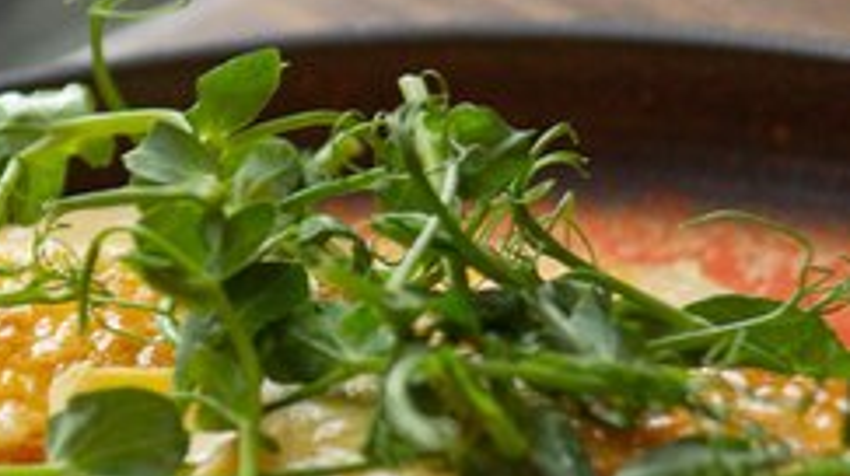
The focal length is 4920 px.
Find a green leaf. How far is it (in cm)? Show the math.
Position in the image: (120, 435)
Edges: (47, 432), (187, 439)
Apparent size = √((187 − 47)² + (439 − 432)²) = 140 px
Physical size ≈ 2.1 cm
Distance from the camera = focal length × physical size / apparent size = 4920 × 2.1 / 140 = 73.8 cm
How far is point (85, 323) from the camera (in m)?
0.788
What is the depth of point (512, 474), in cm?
72.3
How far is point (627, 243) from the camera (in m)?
0.885
